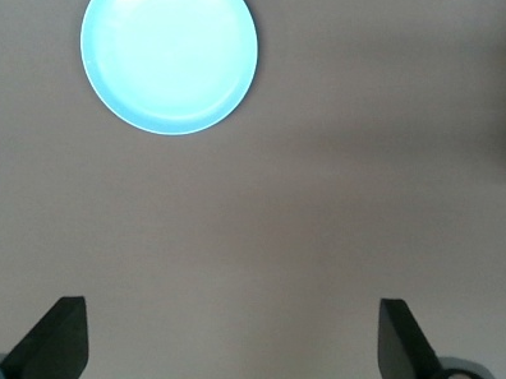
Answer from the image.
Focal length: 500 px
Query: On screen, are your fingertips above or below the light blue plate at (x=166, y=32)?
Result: below
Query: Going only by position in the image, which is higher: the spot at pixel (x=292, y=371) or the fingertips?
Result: the fingertips
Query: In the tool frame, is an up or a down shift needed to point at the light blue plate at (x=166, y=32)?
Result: up
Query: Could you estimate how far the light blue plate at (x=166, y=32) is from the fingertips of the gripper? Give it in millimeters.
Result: 411 millimeters
